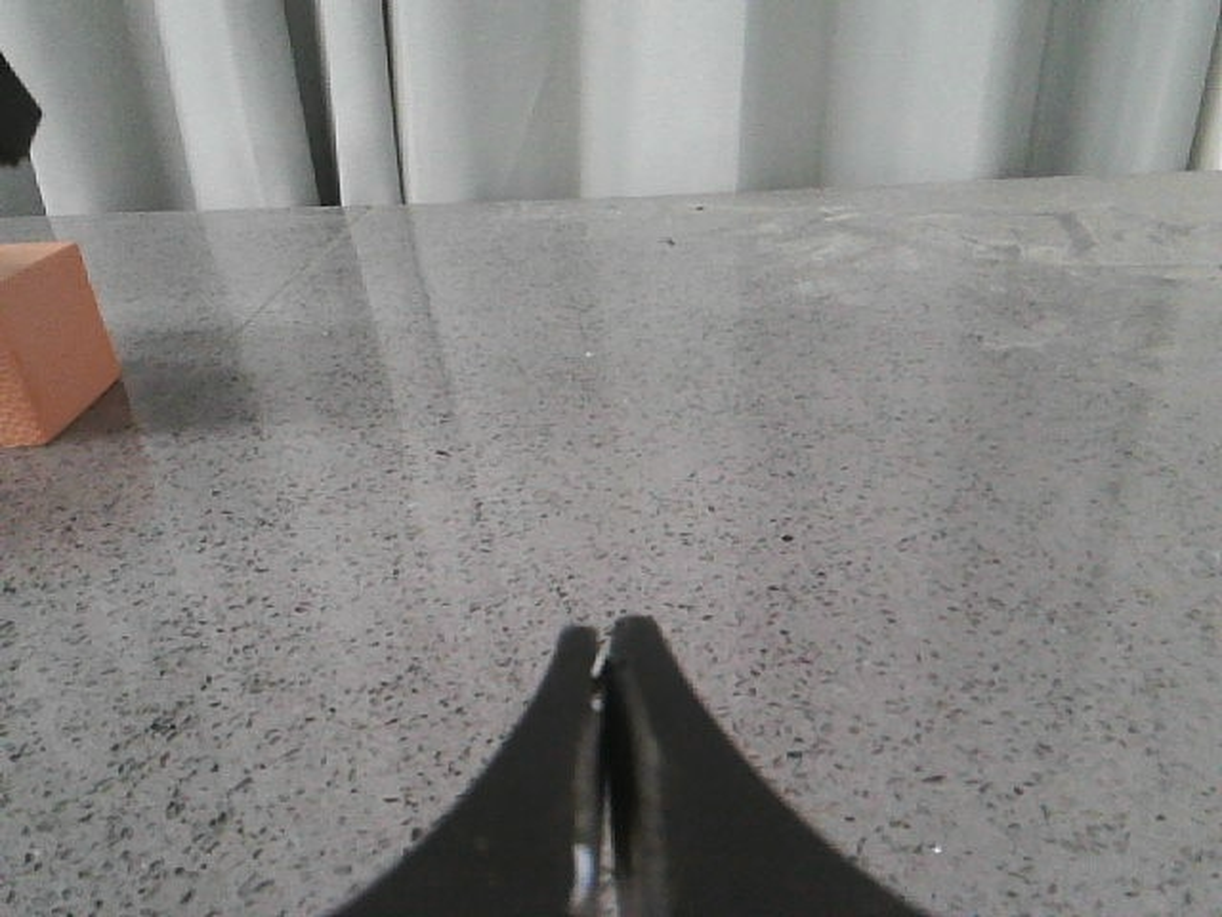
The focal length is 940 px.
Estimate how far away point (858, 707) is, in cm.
21.6
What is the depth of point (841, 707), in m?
0.22
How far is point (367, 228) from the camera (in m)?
0.60
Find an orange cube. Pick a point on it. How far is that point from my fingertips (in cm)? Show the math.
Where the fingertips would meet: at (628, 694), depth: about 11.7 cm
Orange cube: at (58, 354), depth: about 35.9 cm
Forward = object depth - fingertip depth = 35.9 - 11.7 = 24.2 cm
Right of the fingertips: about -20.9 cm
Down from the fingertips: about -6.3 cm
Straight-line distance = sqrt(forward^2 + right^2 + down^2) = sqrt(24.2^2 + (-20.9)^2 + (-6.3)^2) = 32.6 cm
